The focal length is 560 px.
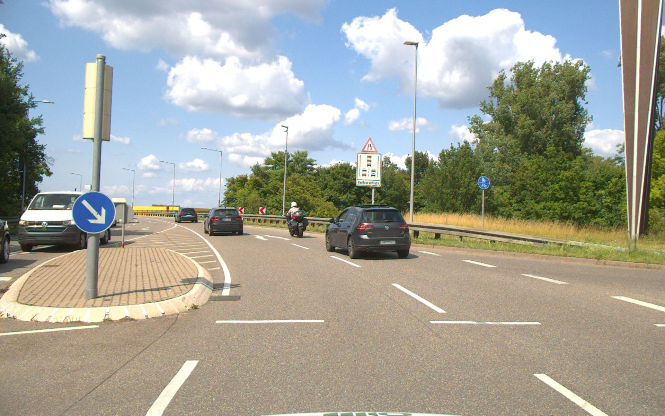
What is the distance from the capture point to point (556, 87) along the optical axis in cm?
7646

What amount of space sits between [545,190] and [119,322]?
203ft

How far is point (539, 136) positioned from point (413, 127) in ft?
192

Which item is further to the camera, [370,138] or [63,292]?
[370,138]

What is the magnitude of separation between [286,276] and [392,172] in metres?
66.3

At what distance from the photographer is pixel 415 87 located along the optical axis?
24977mm

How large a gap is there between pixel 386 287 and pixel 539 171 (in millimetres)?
59138

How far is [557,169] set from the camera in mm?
63948

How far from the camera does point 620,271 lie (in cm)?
1304

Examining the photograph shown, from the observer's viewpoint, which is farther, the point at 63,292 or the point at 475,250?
the point at 475,250

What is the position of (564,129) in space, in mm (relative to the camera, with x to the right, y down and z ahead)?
(29474, -9293, 72895)

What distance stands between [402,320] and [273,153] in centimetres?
6822

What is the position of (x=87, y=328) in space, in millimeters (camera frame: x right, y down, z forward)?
(-3111, 1469, 6945)

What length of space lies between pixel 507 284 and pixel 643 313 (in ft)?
9.94

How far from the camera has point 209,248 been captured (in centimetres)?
2004

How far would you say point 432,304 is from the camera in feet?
28.7

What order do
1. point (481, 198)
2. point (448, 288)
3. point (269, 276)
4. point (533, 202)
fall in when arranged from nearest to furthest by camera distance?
point (448, 288)
point (269, 276)
point (533, 202)
point (481, 198)

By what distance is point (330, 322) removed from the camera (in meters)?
7.50

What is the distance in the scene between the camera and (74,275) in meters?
11.2

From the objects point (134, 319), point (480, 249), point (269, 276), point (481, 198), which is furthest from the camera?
point (481, 198)

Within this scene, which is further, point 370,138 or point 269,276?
point 370,138

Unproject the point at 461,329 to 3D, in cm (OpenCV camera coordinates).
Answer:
(157, 151, 710)

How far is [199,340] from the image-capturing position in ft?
21.0
